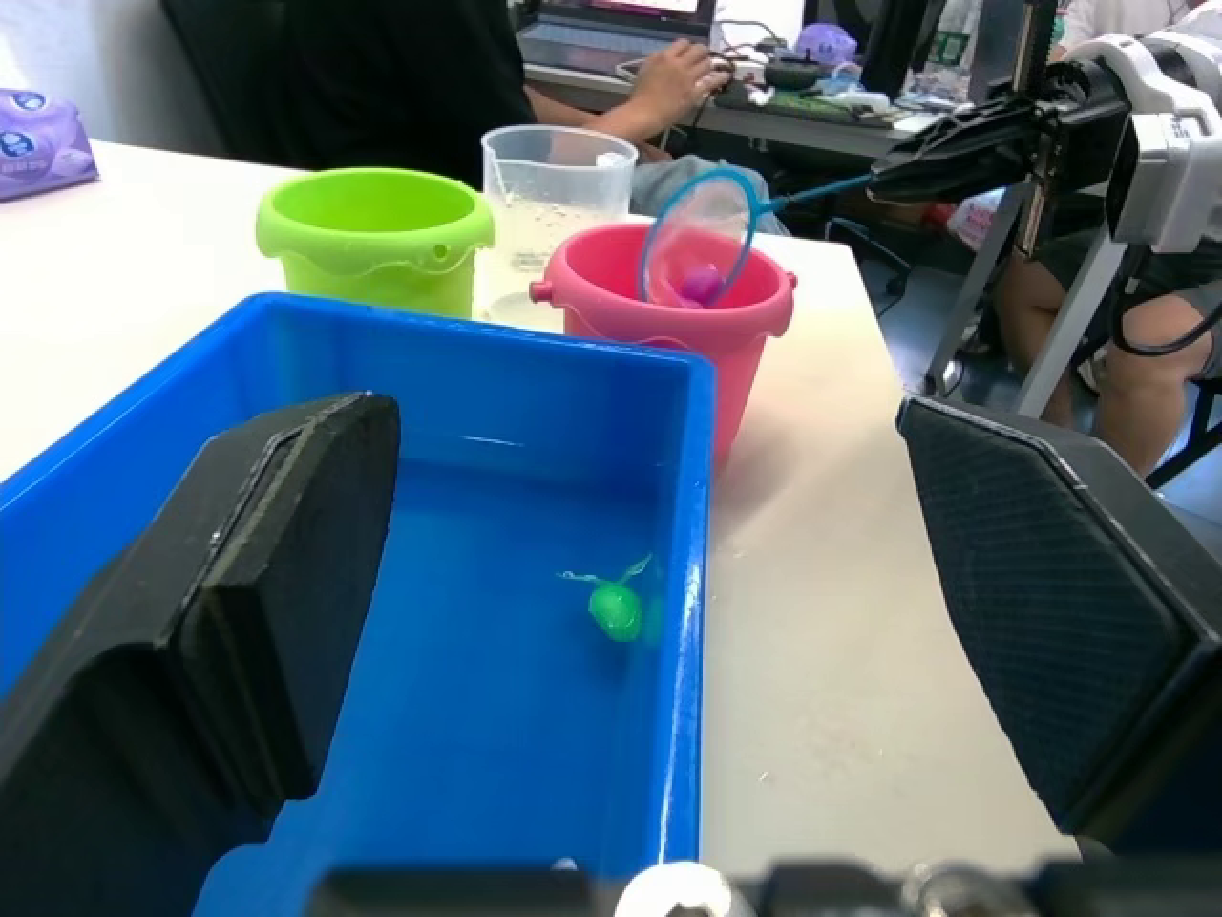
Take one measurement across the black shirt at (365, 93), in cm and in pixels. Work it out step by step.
Real size: about 30.1 cm
Edge pixels: (277, 93), (524, 93)
Size in pixels = 524 - 277 = 247 px
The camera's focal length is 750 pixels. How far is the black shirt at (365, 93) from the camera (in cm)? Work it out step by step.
Depth = focal length * real size / size in pixels = 750 * 30.1 / 247 = 91.4 cm
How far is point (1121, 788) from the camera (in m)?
0.063
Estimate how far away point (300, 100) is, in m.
0.884
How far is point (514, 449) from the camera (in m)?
0.321
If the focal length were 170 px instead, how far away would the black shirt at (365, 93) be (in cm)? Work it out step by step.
Depth = focal length * real size / size in pixels = 170 * 30.1 / 247 = 20.7 cm
